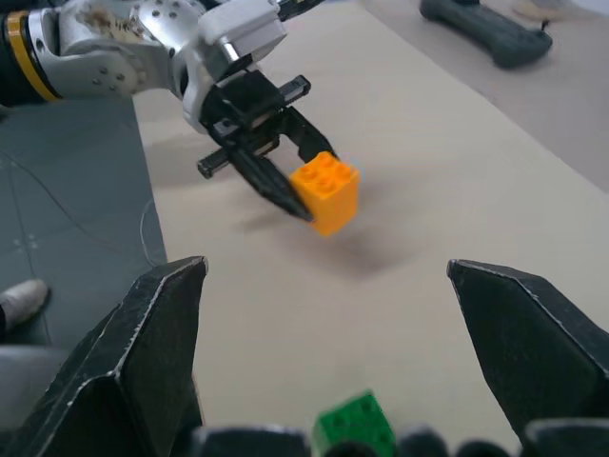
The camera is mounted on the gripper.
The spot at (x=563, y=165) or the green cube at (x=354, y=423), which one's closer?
The green cube at (x=354, y=423) is closer.
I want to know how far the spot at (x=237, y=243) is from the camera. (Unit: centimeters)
Depth: 29.0 cm.
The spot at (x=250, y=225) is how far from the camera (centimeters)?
It's roughly 30.3 cm from the lens.
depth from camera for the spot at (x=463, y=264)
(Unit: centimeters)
I'd say 9.7 cm.
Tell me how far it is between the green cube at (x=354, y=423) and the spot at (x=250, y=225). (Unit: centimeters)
I'd say 16.7 cm.
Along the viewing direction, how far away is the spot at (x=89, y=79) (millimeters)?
Depth: 291 mm.
